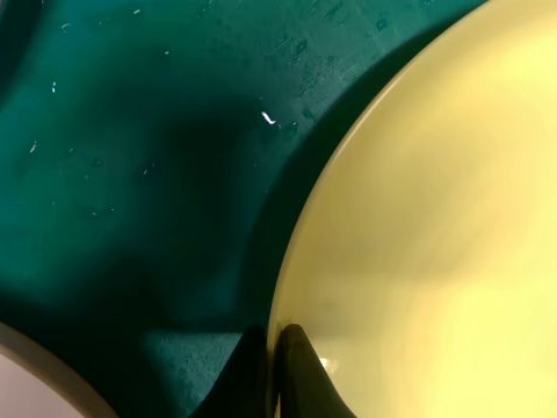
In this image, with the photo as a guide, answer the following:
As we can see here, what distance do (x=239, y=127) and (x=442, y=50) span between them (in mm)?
53

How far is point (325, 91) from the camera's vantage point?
0.304 ft

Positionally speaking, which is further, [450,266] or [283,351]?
[450,266]

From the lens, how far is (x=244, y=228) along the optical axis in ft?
0.32

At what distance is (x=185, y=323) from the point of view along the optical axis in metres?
0.10

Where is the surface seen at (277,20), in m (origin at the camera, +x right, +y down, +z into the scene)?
(0.000, -0.045, 0.089)

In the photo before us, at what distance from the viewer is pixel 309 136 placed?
0.310 feet

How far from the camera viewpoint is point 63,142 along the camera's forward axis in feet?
0.30

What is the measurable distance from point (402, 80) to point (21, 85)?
3.56 inches

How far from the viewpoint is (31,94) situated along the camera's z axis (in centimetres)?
8.7

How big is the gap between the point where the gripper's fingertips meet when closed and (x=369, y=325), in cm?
2.9

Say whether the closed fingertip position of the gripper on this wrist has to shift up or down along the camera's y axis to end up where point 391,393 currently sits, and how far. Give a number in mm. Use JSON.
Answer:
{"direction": "down", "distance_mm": 19}

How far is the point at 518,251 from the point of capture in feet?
0.34

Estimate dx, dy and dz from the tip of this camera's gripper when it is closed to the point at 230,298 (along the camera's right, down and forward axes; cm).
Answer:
(-1.1, -1.0, 0.7)

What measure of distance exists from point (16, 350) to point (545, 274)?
0.14 m

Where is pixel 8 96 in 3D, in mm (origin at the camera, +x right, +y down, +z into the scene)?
(-63, -26, 87)

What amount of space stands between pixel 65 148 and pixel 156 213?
0.03 m

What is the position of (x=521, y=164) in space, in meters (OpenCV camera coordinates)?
(0.064, -0.012, 0.099)

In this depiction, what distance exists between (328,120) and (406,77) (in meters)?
0.02

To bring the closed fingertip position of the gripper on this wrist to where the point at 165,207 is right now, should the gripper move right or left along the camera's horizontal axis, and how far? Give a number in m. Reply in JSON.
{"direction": "left", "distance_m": 0.027}

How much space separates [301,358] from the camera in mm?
74

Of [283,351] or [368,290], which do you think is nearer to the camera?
[283,351]

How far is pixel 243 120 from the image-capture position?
0.305 feet

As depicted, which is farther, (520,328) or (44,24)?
(520,328)
